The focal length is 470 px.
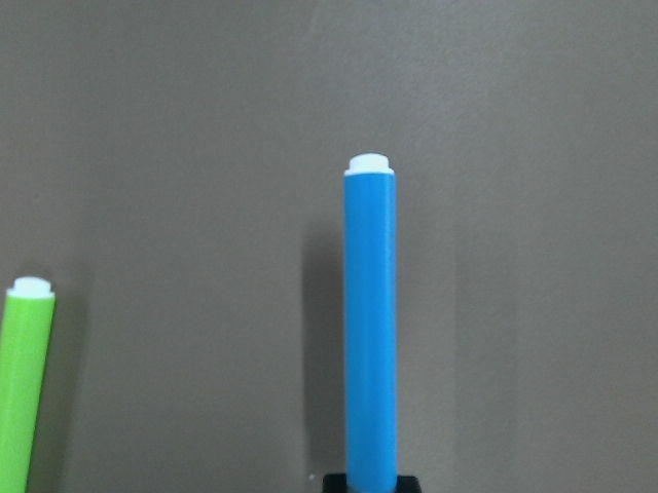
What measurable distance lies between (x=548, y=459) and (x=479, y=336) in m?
0.05

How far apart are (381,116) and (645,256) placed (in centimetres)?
11.5

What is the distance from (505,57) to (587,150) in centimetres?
4.8

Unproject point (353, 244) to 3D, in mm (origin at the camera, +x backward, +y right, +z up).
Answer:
(-128, 6, 0)

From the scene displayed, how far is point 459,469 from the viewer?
17.6cm

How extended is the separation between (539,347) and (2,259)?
0.657 feet

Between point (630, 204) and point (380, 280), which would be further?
point (630, 204)

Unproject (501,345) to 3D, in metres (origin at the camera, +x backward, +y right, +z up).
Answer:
(-0.178, 0.065, -0.038)

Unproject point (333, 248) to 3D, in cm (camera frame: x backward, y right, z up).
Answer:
(-17.6, 0.2, -0.1)

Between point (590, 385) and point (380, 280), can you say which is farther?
point (590, 385)

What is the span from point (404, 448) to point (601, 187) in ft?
0.41

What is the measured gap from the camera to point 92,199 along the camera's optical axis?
0.567 ft

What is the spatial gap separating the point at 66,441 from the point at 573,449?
187mm

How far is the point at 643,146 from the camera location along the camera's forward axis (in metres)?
0.18

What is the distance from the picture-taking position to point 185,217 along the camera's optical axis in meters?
0.17

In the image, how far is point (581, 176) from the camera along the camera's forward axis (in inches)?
7.14

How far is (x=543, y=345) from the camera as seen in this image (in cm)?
17.9

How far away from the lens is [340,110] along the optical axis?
7.01 inches

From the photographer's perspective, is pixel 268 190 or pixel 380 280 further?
pixel 268 190

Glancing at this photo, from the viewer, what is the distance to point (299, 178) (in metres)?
0.18

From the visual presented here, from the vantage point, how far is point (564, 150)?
0.595ft
